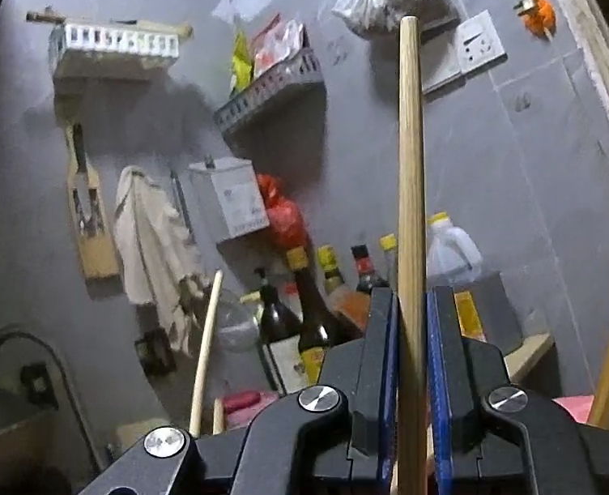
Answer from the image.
- Say which is nearer to the lens: the darker chopstick seen at (410, 159) or the spot at (558, 160).
[A] the spot at (558, 160) [B] the darker chopstick seen at (410, 159)
- [B]
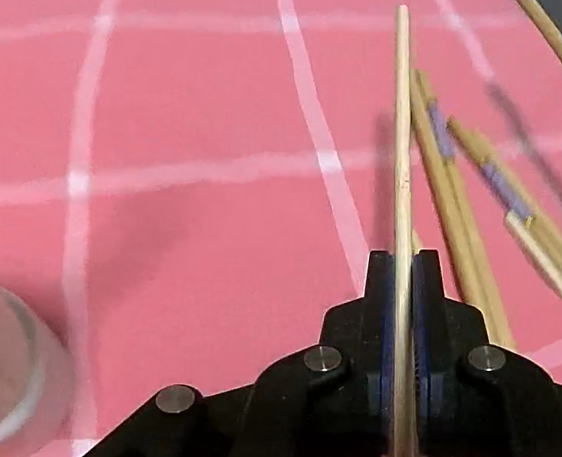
- Say which is nearer to the lens: the pink checked tabletop seen at (179, 119) or the thin pale chopstick seen at (404, 165).
[A] the pink checked tabletop [B] the thin pale chopstick
- [B]
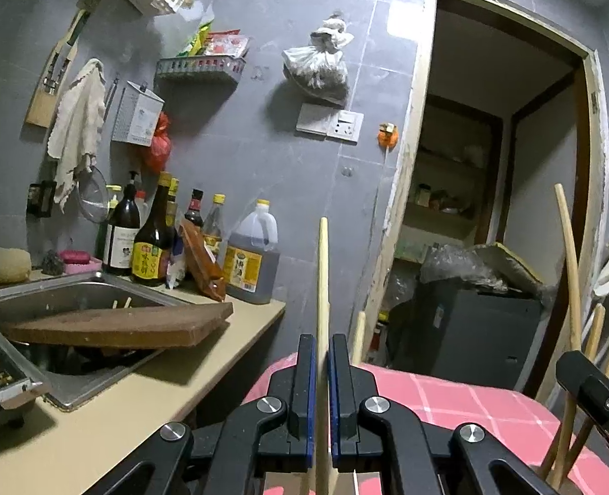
- Say which is nearer to the lens: the spot at (94, 274) or the spot at (81, 354).
[A] the spot at (81, 354) [B] the spot at (94, 274)
- [A]
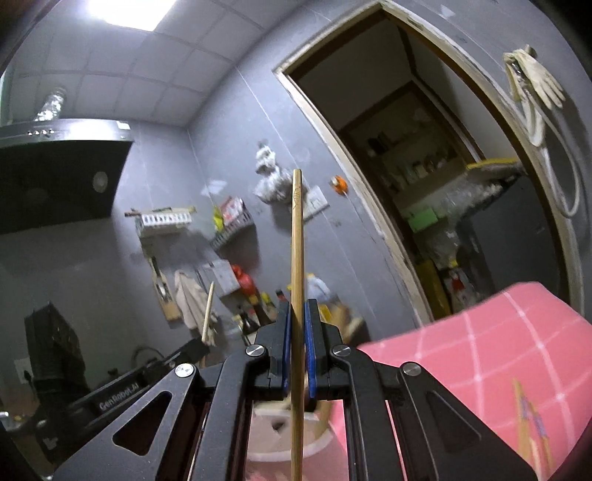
- Say which is nearer to the lens: the spot at (220, 126) or the spot at (413, 199).
[A] the spot at (413, 199) [B] the spot at (220, 126)
- [B]
